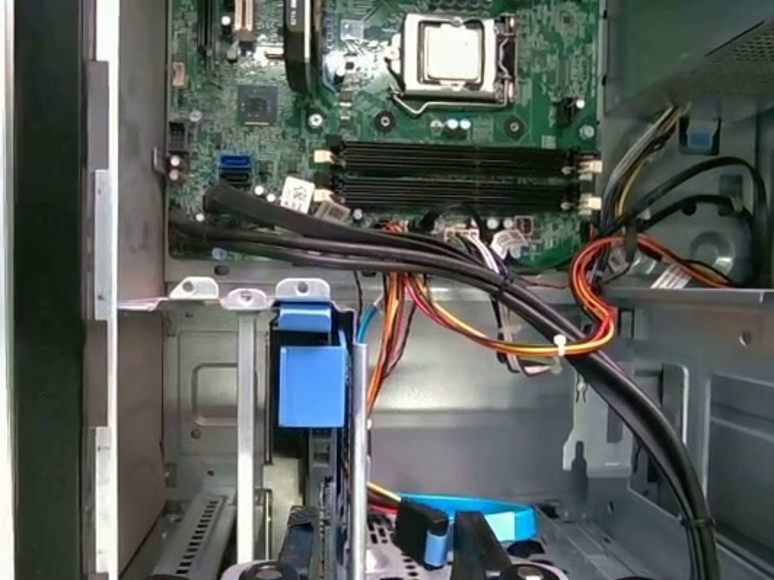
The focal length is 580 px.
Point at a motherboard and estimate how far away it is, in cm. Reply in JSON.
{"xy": [362, 85], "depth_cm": 32.5}
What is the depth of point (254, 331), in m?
0.188
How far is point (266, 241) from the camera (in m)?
0.260
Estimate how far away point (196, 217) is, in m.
0.318
